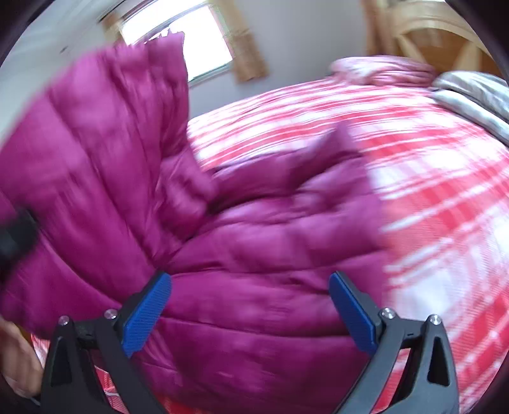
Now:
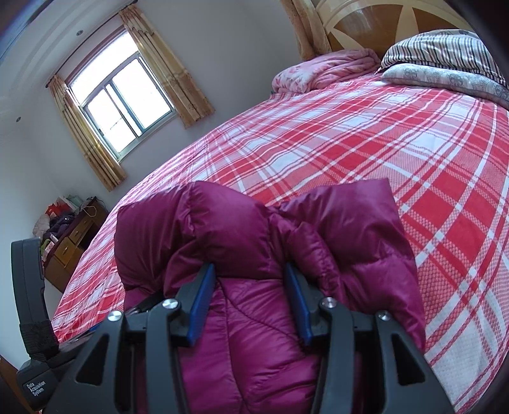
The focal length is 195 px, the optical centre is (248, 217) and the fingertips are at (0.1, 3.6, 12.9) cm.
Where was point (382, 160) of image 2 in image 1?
[409, 158]
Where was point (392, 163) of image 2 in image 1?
[415, 162]
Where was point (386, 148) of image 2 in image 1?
[415, 151]
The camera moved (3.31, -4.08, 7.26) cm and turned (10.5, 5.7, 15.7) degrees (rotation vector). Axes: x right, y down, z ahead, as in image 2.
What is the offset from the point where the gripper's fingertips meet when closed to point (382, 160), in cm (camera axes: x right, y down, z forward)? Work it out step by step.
Match in image 1: (409, 158)
Lens distortion: too large to triangulate
Depth ≈ 19.7 cm
Right of the camera ≈ 17.1 cm
Down from the camera ≈ -7.2 cm
Offset = (right, down, depth) − fingertips = (17.1, -7.2, 19.7) − (0.1, 3.6, 12.9) = (17.0, -10.8, 6.8) cm
Between the fingers? no
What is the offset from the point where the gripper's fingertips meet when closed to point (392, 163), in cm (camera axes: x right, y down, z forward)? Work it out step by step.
Match in image 1: (415, 162)
Lens distortion: too large to triangulate
Depth ≈ 18.3 cm
Right of the camera ≈ 17.6 cm
Down from the camera ≈ -6.5 cm
Offset = (right, down, depth) − fingertips = (17.6, -6.5, 18.3) − (0.1, 3.6, 12.9) = (17.5, -10.1, 5.4) cm
Between the fingers? no
